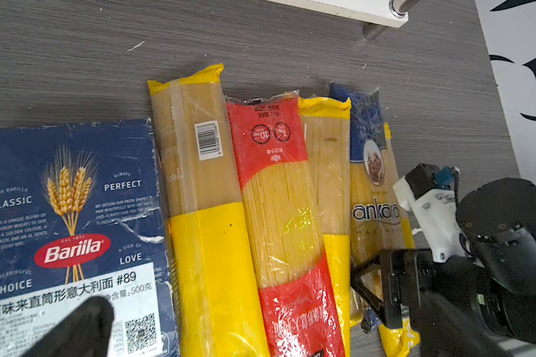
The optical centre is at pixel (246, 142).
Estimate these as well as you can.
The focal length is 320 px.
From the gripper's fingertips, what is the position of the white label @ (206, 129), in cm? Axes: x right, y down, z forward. (-5.5, -5.7, 24.3)
